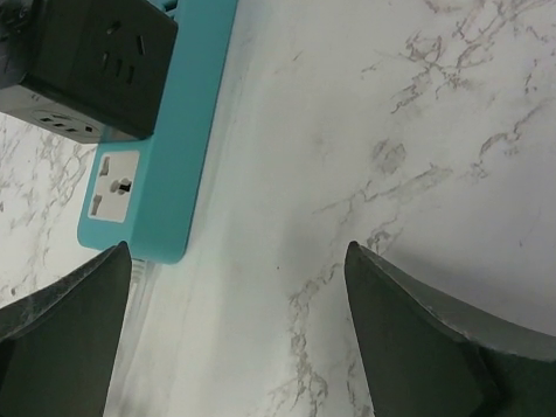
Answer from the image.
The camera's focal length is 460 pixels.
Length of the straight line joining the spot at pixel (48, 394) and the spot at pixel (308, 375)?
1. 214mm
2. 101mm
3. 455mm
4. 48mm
2
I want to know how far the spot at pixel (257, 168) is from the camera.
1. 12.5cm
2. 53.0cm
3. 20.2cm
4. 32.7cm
3
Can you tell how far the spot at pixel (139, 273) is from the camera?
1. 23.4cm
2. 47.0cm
1
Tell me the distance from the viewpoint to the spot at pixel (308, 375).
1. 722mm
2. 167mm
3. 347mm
2
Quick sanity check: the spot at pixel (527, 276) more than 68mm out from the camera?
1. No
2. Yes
2
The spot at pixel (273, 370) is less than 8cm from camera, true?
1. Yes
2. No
2
